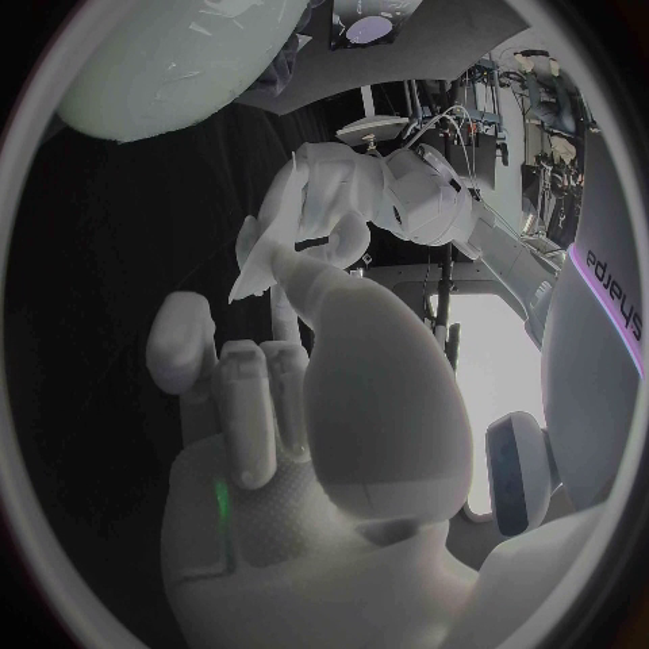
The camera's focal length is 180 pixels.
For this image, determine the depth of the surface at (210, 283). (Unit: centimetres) About 61.3 centimetres
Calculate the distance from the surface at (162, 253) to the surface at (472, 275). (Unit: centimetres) About 299.9 centimetres
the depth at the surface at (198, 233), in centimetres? About 53.5 centimetres
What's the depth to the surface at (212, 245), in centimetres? About 60.7 centimetres
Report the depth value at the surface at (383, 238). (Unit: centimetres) About 256.8 centimetres
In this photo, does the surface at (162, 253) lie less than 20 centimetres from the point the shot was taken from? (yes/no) No
